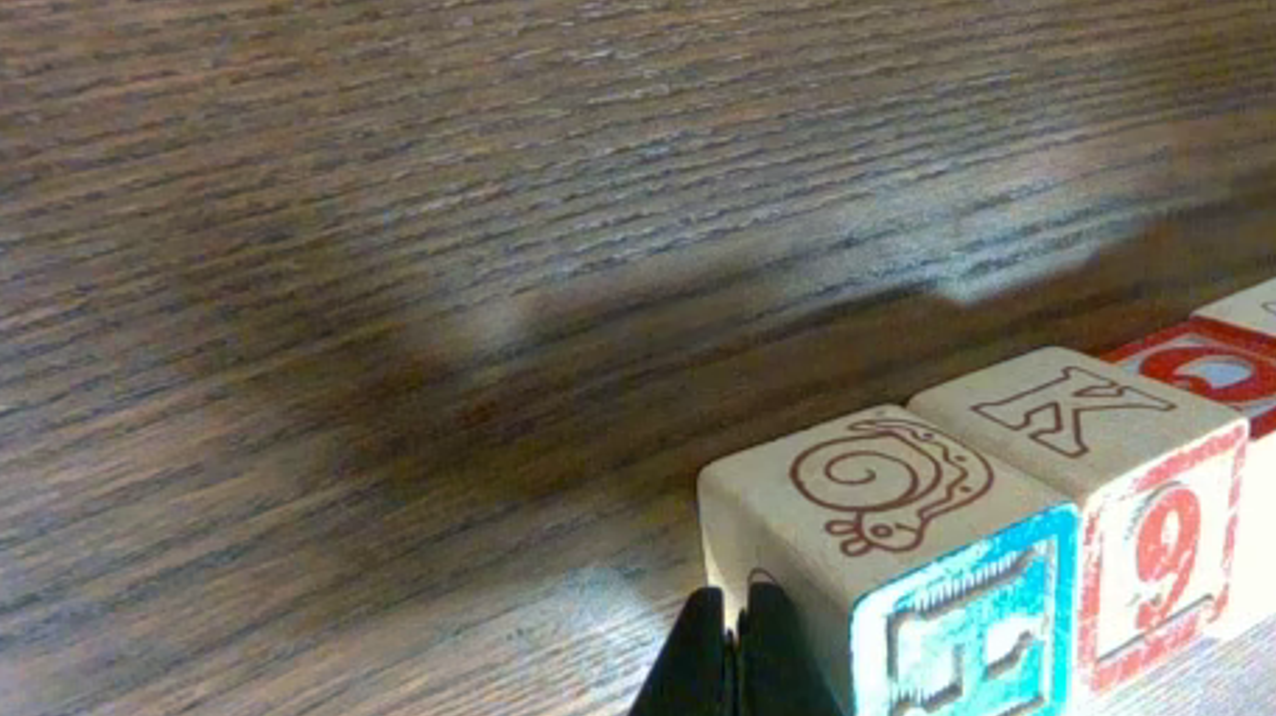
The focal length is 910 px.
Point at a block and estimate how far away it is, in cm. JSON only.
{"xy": [1117, 437], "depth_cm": 10.6}
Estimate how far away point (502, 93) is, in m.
0.086
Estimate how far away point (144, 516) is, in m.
0.080
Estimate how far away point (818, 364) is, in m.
0.113
